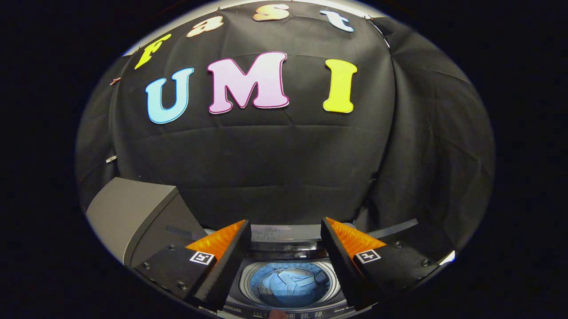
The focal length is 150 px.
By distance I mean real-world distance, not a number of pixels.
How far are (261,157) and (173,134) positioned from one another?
0.428m

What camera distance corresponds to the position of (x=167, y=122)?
457 mm

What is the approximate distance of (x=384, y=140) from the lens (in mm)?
581

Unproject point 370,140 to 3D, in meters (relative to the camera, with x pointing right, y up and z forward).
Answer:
(0.383, 0.133, 0.577)

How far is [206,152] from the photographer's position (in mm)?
545

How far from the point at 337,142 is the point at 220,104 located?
50.0 cm

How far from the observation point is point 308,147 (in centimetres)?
57.3

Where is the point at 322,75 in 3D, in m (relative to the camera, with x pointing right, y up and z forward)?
(0.141, 0.398, 0.447)

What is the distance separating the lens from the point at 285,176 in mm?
620

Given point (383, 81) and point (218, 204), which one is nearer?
point (383, 81)

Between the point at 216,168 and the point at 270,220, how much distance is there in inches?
16.52

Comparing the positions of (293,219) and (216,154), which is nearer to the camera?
(216,154)

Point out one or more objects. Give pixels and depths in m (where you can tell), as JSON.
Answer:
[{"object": "washing machine", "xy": [290, 248]}, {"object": "drum", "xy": [248, 277]}, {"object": "grey lid", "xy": [128, 212]}, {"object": "blue garment", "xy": [290, 283]}, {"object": "black cloth wall", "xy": [275, 168], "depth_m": 0.601}]

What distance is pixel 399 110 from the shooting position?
0.487m

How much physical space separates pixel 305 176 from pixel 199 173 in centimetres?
47.9

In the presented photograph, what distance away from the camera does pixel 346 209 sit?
0.751 meters

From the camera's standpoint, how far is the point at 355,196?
71.5cm

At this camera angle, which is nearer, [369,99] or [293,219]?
[369,99]
